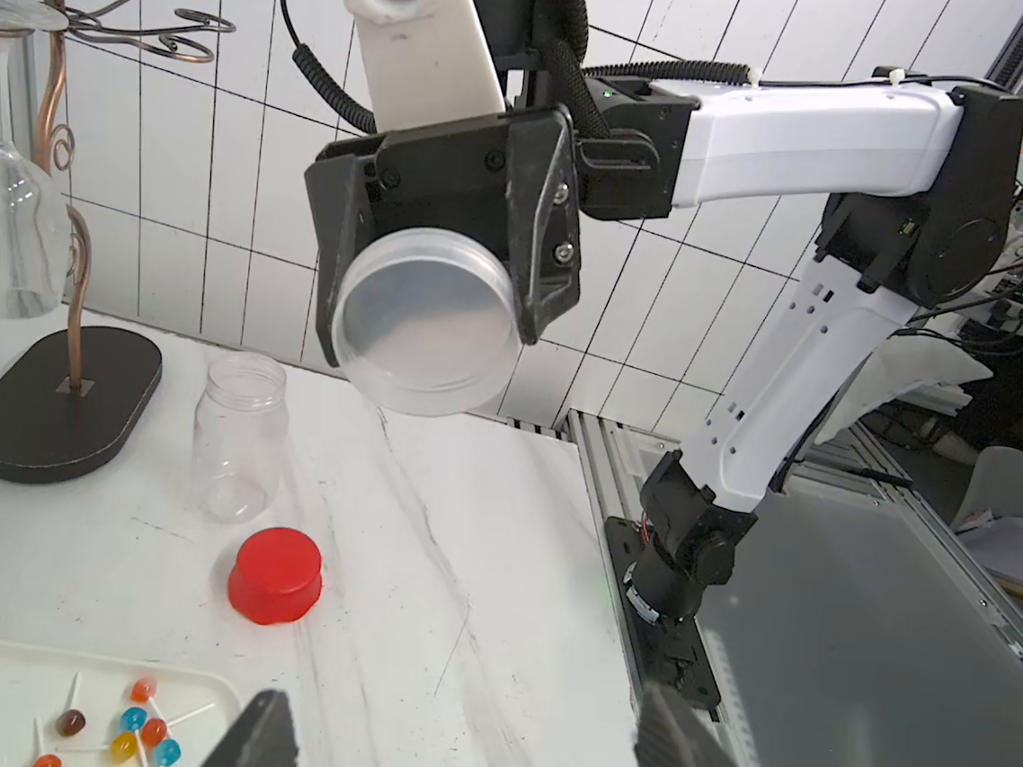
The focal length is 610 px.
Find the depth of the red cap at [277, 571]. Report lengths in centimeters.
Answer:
Roughly 46.5 cm.
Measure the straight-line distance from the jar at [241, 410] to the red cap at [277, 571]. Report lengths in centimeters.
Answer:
Looks like 12.2 cm.
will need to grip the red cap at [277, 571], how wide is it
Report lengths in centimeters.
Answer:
6.7 cm wide.
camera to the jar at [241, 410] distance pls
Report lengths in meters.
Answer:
It's about 0.490 m away.
